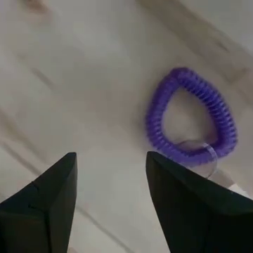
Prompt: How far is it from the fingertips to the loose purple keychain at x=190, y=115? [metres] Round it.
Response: Roughly 0.05 metres.

